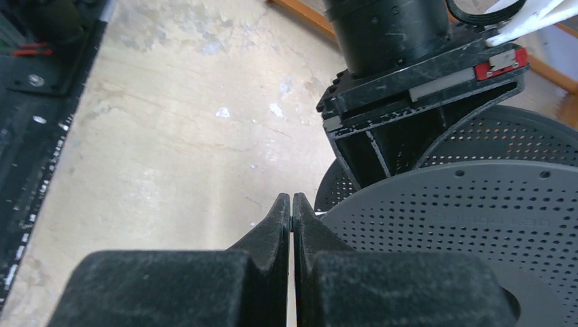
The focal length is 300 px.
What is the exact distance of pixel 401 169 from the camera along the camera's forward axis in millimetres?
190

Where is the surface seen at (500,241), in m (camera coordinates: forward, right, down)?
(0.134, 0.094, 0.033)

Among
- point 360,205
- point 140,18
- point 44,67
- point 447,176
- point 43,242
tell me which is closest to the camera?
point 447,176

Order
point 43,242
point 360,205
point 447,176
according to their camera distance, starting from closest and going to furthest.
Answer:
point 447,176, point 360,205, point 43,242

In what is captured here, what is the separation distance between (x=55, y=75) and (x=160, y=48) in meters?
0.13

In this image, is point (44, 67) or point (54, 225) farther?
point (44, 67)

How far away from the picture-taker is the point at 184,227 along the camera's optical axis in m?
0.33

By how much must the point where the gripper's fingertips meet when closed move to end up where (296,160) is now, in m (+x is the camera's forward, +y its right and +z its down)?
(0.228, 0.005, -0.025)

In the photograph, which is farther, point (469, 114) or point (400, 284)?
point (469, 114)

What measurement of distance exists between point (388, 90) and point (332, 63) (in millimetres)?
320

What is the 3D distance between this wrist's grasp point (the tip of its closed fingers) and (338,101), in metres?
0.05

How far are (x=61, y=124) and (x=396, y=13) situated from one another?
0.40 meters

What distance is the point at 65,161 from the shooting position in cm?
34.1

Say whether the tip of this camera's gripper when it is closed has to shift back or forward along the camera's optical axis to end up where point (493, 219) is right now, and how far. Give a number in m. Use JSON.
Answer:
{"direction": "back", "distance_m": 0.020}

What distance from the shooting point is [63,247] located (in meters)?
0.31

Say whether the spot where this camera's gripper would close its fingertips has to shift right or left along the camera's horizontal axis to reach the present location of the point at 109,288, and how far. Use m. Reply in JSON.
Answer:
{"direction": "left", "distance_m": 0.019}

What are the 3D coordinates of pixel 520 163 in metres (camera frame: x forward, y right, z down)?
(0.115, 0.089, -0.002)

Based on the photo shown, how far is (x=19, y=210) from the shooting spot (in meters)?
0.31

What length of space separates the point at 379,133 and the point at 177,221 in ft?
0.83

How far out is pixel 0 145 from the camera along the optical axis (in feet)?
1.09

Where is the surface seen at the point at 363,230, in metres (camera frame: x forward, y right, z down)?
(0.154, 0.036, 0.032)

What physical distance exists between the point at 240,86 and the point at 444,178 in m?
0.33

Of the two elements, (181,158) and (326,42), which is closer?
(181,158)

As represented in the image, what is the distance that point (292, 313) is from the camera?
9.1cm

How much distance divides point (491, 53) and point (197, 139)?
0.32 meters

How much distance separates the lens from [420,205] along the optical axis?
0.449ft

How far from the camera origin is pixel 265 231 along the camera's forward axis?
9.4 cm
